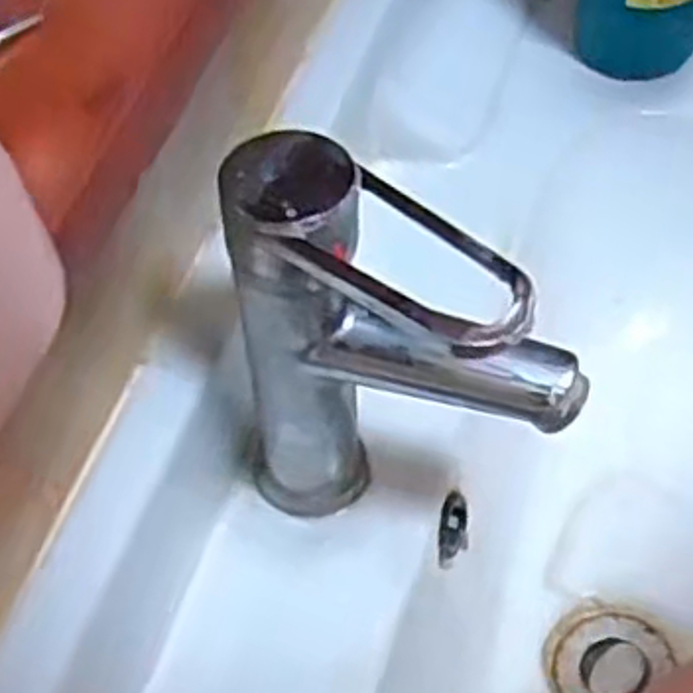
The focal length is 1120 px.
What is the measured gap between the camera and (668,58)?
0.619 metres

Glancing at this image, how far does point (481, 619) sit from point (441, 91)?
11.04 inches

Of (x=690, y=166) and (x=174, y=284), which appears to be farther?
(x=690, y=166)

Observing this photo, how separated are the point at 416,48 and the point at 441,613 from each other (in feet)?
0.982

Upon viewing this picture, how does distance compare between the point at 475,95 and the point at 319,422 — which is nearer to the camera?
the point at 319,422

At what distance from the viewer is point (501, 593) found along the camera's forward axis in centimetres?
57.6

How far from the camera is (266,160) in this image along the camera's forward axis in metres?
0.348

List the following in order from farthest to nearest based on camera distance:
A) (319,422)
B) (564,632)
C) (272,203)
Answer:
(564,632) > (319,422) > (272,203)

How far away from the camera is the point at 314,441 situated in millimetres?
432

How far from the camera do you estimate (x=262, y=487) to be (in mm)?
477

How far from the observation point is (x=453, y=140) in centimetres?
60.0

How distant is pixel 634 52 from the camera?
618 millimetres

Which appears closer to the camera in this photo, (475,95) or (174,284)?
(174,284)

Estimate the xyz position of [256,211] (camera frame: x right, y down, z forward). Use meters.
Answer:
(-0.026, -0.040, 0.338)

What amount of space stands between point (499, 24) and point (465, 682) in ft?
1.171

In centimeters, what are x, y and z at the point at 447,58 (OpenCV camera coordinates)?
(5.5, -15.5, 61.4)

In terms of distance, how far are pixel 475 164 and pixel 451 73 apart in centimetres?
5.2

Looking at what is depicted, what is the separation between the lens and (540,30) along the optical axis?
25.48 inches

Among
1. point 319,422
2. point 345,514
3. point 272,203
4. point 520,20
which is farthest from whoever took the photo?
point 520,20

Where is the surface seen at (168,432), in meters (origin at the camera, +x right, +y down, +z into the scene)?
(-0.066, 0.032, 0.425)

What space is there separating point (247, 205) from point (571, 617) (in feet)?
1.049

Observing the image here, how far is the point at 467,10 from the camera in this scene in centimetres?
62.7

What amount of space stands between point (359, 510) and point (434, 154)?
21.3 cm
